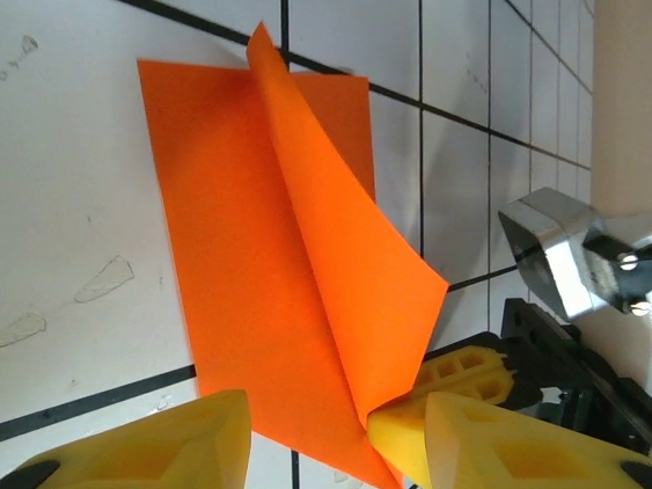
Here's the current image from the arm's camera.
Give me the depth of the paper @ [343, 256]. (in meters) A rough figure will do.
~0.14 meters
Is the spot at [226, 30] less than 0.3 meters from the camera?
yes
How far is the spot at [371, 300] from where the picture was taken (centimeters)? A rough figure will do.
~15 centimeters
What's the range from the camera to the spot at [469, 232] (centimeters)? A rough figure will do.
~29 centimeters
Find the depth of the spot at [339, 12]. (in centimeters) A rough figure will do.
~18 centimeters
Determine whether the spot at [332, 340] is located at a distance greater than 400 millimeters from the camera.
no
